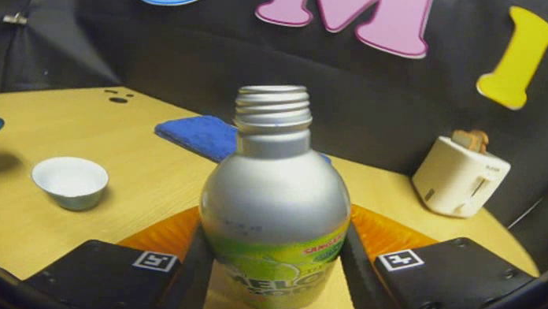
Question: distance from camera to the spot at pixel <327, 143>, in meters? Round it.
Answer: 0.57

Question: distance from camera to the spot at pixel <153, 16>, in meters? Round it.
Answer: 0.47

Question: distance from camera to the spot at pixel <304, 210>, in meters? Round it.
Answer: 0.09

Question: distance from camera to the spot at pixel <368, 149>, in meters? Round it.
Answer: 0.55

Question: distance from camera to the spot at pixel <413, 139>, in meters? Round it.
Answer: 0.50

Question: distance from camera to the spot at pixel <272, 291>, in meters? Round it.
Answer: 0.11

